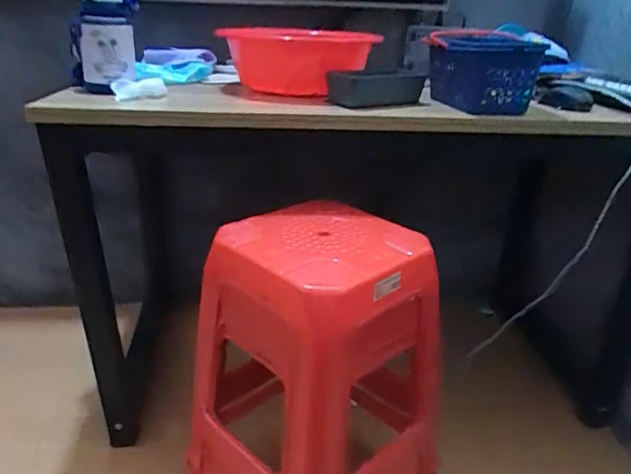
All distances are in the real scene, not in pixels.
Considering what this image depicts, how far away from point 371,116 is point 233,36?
0.341 meters

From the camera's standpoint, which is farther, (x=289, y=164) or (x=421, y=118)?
(x=289, y=164)

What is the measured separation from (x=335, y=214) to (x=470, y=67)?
360 millimetres

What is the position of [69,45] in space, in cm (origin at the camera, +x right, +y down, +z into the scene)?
(-50.7, -39.4, 105.9)

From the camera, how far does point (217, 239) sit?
30.96 inches

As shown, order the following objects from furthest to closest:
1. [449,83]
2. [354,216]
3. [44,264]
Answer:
[44,264]
[449,83]
[354,216]

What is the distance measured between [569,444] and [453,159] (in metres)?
0.800

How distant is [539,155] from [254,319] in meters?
0.653

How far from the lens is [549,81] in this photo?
109.5 cm

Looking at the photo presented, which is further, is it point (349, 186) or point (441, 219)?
point (441, 219)

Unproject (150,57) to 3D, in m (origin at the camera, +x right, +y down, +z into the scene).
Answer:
(-0.419, -0.456, 1.307)

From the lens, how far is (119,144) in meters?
0.878

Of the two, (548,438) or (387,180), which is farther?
(548,438)

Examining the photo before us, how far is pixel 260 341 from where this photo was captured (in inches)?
31.17

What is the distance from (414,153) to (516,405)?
0.784m

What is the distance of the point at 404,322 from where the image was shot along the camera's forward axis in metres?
0.790

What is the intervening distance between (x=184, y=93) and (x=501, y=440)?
3.815ft

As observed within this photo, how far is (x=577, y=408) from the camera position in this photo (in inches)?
50.34

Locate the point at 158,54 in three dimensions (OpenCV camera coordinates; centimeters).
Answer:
(-39.0, -45.4, 127.7)

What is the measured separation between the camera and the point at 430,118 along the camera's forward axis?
2.882ft

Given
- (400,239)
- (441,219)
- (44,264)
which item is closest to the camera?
(400,239)

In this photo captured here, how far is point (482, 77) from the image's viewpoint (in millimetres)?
911

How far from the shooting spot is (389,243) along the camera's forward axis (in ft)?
2.597
